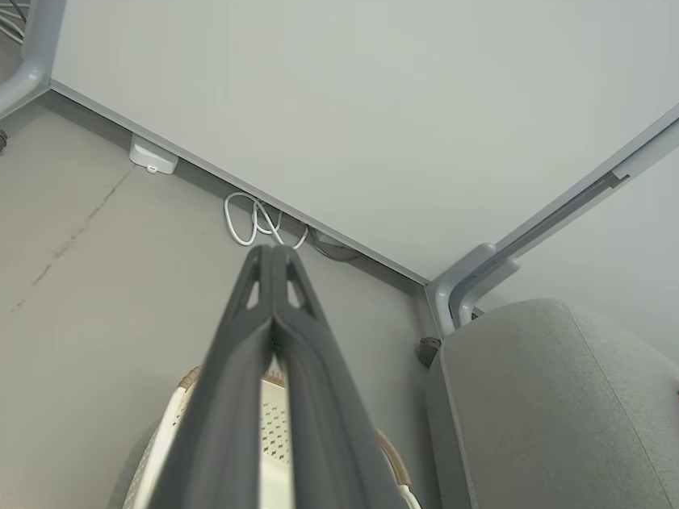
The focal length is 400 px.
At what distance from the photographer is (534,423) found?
56.3 centimetres

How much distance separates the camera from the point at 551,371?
58.5 cm

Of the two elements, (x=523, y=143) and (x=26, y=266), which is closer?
(x=26, y=266)

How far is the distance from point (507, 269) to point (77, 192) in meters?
0.908

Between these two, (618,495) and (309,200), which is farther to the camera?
(309,200)

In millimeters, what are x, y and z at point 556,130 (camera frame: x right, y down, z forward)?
(383, -221, 737)

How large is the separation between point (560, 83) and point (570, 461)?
0.561 metres

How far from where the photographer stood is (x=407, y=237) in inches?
35.49

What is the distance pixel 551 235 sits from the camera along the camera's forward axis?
90.3cm

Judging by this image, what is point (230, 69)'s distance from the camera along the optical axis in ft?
2.072

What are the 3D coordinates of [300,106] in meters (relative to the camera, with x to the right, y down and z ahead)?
(-0.068, -0.263, 0.682)

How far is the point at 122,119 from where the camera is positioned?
68.1cm

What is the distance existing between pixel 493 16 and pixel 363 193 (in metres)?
0.366

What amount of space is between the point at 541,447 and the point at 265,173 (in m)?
0.615

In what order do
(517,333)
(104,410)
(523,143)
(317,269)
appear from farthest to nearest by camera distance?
(317,269), (523,143), (517,333), (104,410)

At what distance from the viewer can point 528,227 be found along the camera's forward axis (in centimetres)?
89.3

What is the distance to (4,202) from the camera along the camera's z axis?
0.518 m

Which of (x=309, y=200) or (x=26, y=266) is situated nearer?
(x=26, y=266)

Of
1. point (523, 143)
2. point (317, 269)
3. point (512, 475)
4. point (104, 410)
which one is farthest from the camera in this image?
point (317, 269)

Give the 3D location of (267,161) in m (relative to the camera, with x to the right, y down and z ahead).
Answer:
(-0.140, -0.183, 0.757)

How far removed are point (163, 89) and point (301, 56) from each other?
25.3 centimetres

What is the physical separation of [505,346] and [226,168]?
1.913 feet

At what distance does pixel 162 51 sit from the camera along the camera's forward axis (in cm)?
60.5
